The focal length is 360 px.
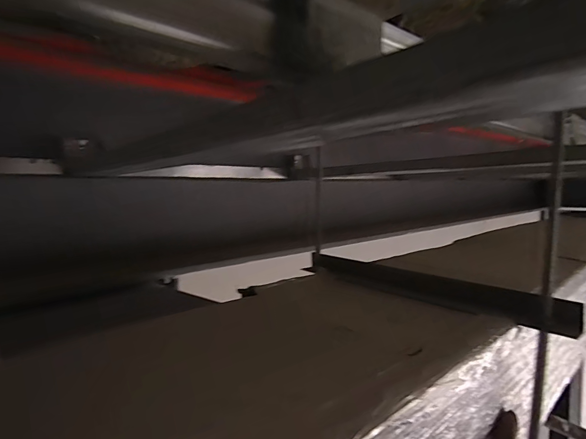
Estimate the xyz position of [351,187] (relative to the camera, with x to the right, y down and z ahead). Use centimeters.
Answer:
(13.0, -7.1, 79.8)

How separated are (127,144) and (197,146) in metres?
0.111

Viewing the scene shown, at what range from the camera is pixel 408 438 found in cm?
18.9

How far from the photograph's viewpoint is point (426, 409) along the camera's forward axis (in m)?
0.199

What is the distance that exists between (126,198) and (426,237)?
1.902ft

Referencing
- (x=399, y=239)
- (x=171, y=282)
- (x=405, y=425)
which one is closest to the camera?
(x=405, y=425)

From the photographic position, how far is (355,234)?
0.839m

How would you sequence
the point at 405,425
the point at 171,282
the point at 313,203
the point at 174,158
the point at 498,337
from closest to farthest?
the point at 405,425 → the point at 498,337 → the point at 313,203 → the point at 171,282 → the point at 174,158

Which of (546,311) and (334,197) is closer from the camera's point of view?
(546,311)

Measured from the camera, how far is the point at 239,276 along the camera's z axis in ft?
1.762

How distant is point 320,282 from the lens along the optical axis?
421mm

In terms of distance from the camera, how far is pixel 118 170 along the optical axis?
0.584 m

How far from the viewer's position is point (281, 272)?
50.8cm

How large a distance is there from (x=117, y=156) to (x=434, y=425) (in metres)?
0.567

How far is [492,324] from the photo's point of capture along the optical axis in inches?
11.30

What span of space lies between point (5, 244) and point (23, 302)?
105 millimetres

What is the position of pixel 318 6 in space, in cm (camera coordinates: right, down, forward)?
(1.1, -8.7, 14.8)

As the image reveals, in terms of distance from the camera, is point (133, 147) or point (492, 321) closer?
point (492, 321)

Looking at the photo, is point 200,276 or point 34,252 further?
point 34,252

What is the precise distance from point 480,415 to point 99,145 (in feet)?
1.937

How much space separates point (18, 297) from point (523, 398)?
739 mm

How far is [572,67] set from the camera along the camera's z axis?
0.317 m

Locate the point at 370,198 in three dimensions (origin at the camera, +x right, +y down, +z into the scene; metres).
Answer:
(0.173, -0.046, 0.793)
